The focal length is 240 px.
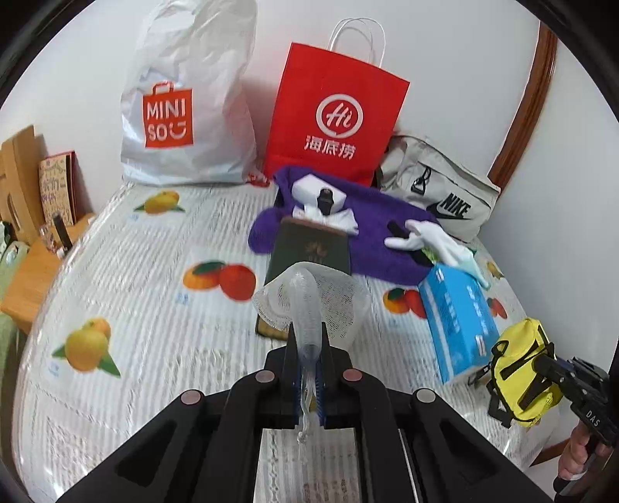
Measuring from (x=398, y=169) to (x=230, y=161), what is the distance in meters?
0.343

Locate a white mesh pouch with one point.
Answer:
(310, 300)

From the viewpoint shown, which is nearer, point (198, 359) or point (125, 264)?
point (198, 359)

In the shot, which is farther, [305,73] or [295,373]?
[305,73]

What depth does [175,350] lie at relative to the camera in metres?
0.187

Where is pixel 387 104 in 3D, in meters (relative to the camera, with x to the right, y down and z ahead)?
(0.150, -0.303, 0.342)

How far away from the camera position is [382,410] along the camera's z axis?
0.198 feet

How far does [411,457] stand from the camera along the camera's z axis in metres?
0.051

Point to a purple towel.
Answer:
(371, 240)

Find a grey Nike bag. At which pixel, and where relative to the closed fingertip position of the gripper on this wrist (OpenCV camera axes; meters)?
(437, 194), offset (0.286, -0.196, 0.308)

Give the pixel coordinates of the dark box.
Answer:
(310, 252)

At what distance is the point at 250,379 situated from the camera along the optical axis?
75mm

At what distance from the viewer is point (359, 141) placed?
0.398 metres

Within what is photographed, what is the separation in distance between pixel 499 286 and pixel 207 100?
0.683 m

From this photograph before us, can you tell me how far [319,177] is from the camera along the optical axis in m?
0.431

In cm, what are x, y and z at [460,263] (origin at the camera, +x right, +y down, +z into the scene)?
(23.2, -0.8, 30.1)

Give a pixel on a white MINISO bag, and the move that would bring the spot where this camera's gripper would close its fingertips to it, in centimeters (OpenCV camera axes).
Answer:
(182, 116), offset (-17.0, -24.5, 11.6)

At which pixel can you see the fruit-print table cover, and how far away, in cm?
(128, 294), 20.5 cm

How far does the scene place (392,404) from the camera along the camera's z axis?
0.067 meters

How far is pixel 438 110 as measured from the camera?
0.445 m

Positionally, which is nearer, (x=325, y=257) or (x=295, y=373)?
(x=295, y=373)

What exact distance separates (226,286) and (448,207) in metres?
0.482

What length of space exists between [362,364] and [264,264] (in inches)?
6.42
